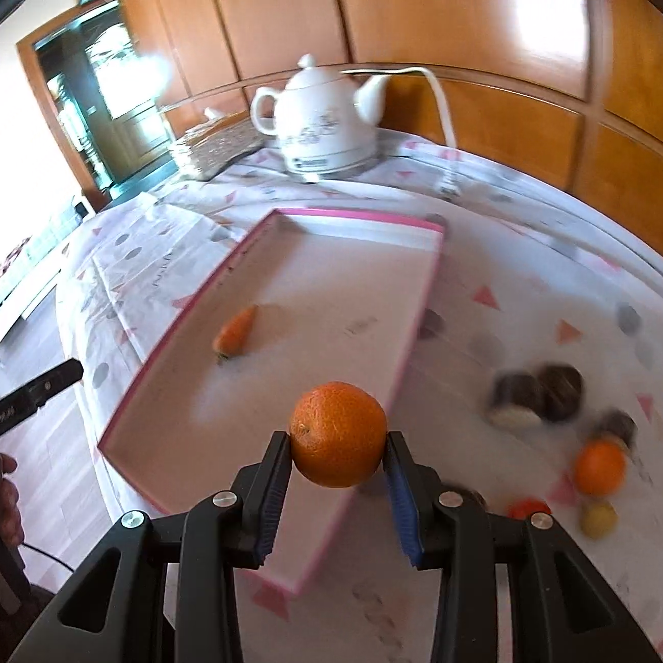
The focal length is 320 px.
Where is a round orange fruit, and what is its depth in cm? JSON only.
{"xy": [338, 427], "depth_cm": 10.3}
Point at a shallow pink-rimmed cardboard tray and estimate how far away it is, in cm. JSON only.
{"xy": [338, 284], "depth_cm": 26.8}
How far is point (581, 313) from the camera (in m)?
0.22
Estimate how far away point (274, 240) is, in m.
0.32
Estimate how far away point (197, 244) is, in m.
0.36
